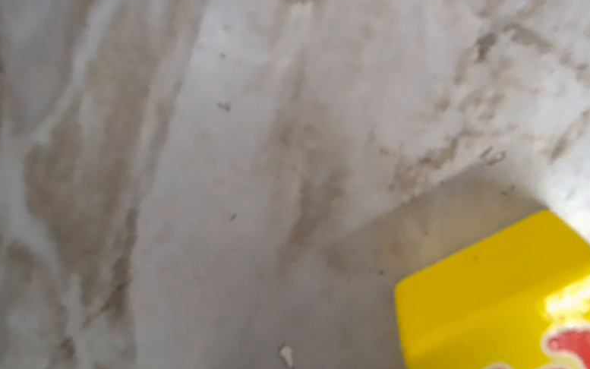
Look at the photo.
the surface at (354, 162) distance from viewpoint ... 8 cm.
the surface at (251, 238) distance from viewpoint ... 9 cm.
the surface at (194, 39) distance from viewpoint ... 8 cm.
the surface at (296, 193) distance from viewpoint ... 8 cm.
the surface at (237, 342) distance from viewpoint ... 9 cm.
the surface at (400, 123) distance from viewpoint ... 8 cm.
